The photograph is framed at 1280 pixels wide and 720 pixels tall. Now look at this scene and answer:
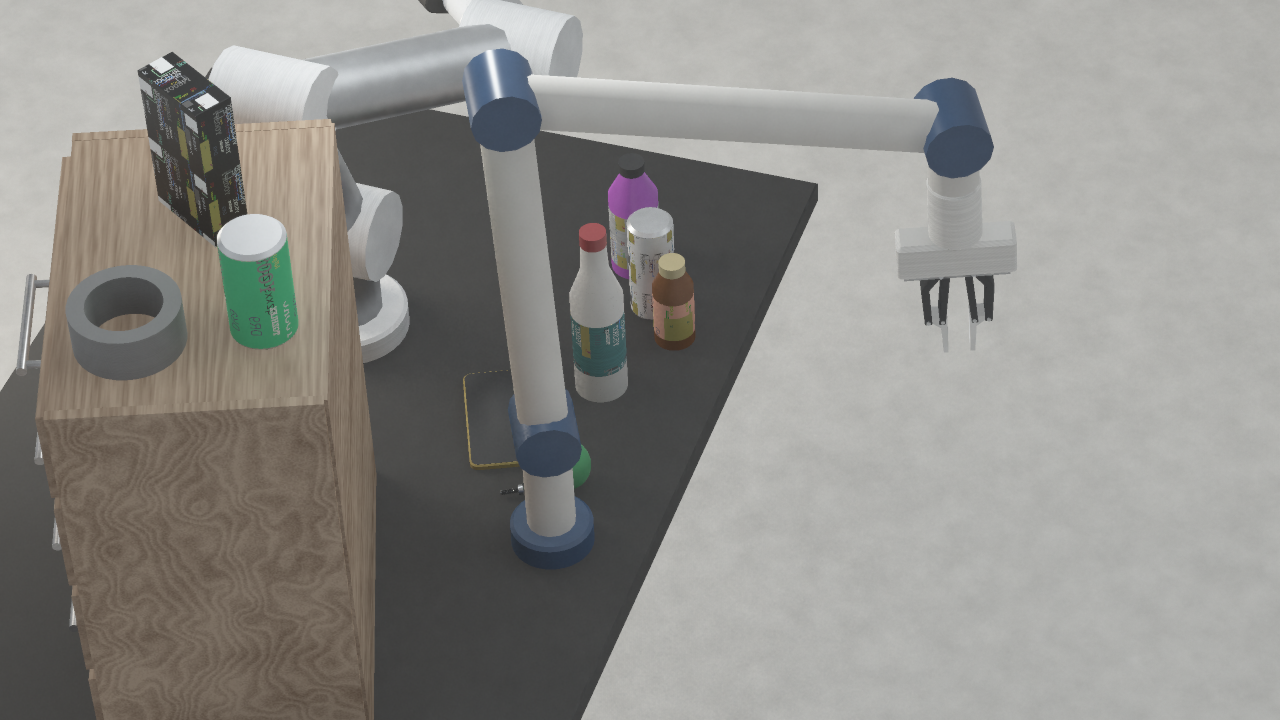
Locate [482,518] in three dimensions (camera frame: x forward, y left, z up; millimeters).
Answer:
(4192, 173, -174)

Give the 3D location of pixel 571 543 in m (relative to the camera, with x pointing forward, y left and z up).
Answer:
(4.113, 0.074, -0.198)

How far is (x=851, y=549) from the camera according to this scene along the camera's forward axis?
5.20 meters

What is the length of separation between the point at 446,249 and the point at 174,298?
35.49 inches

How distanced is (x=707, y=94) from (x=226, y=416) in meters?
0.57

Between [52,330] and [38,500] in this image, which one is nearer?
[52,330]

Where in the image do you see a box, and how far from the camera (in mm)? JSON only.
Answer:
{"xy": [192, 145], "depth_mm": 3689}

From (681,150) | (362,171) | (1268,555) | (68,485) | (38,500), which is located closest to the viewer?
(68,485)

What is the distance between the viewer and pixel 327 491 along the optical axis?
3679 mm

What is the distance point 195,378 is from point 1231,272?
7.654ft

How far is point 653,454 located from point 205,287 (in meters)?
0.71

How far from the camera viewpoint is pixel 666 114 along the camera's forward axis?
12.278 feet

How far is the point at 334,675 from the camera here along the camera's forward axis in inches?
152.00

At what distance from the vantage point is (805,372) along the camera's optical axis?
5454 millimetres

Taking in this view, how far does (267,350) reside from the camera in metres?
3.66

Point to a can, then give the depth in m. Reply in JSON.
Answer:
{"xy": [646, 254], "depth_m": 4.339}

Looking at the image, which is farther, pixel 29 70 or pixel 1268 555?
pixel 29 70

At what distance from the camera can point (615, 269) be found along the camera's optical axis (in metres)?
4.47

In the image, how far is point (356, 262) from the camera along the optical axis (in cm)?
426.8
